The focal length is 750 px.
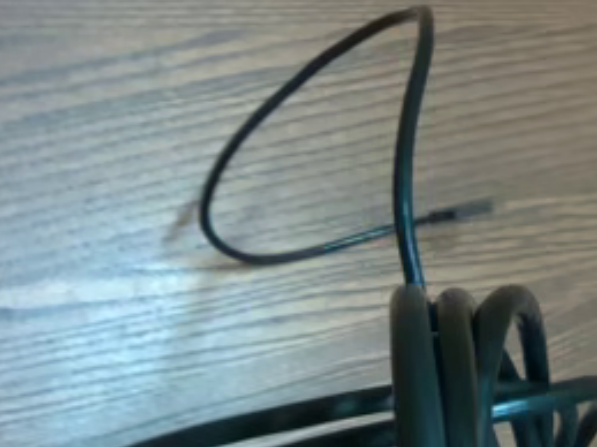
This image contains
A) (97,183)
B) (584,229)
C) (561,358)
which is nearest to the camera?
(97,183)

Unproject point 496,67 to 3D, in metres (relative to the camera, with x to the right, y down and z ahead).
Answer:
(0.129, -0.102, 0.484)

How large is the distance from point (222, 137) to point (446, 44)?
16.0cm

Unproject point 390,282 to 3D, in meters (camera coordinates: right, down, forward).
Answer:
(0.052, 0.033, 0.418)

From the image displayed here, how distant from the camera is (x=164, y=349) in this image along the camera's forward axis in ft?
1.227

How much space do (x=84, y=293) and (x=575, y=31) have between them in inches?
14.38

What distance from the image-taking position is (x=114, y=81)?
0.407m

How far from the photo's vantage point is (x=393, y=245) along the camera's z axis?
0.424 meters

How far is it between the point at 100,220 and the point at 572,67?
12.71 inches

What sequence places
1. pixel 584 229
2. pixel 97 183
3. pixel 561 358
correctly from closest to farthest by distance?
pixel 97 183 < pixel 561 358 < pixel 584 229

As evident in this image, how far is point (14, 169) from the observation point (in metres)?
0.381

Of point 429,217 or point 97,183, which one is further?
point 429,217

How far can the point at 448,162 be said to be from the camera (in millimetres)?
452

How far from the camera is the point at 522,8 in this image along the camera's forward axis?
50.5 cm

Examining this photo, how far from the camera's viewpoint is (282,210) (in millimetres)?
412

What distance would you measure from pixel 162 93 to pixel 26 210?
0.088 m

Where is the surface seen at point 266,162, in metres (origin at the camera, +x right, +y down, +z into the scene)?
(-0.015, -0.032, 0.417)

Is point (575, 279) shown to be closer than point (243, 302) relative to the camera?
No

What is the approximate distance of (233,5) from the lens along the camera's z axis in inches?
17.31

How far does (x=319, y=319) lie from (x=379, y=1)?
202mm

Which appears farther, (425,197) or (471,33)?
(471,33)

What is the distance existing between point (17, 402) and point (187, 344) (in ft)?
0.244

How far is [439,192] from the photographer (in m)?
0.443
